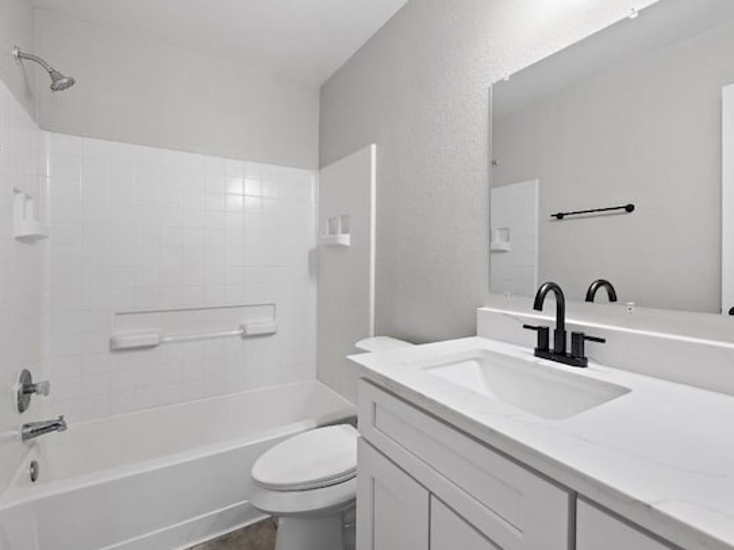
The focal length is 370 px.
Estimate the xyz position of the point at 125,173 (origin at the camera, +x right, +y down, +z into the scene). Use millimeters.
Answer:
(-1326, -560, 2082)

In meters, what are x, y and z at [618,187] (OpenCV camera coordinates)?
(0.67, -0.24, 0.95)

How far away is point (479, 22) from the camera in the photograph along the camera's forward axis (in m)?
1.34

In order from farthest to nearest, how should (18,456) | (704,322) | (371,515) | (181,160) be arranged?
(181,160), (18,456), (371,515), (704,322)

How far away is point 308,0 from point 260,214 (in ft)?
4.03

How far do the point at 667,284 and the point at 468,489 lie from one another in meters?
0.69

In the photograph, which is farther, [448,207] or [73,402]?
[73,402]

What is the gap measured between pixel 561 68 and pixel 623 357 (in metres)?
0.86

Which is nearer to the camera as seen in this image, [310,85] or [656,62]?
[656,62]

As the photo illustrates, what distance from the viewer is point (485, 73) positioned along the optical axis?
1.32m

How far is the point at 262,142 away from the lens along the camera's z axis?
8.03ft

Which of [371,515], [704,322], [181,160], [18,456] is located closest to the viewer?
[704,322]

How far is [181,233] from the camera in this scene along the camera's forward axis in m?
2.23

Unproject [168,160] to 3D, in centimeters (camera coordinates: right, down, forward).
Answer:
(-115, -67, 218)

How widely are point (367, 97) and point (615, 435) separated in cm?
198

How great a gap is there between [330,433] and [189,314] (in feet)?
3.87

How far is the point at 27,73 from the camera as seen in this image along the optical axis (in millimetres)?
1757

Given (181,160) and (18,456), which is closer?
(18,456)

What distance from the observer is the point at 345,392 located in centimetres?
225

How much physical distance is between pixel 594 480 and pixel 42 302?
2398 millimetres

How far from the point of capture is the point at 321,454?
1.50m

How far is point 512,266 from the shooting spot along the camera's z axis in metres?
1.24

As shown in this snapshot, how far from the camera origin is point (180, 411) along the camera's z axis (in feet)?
7.24
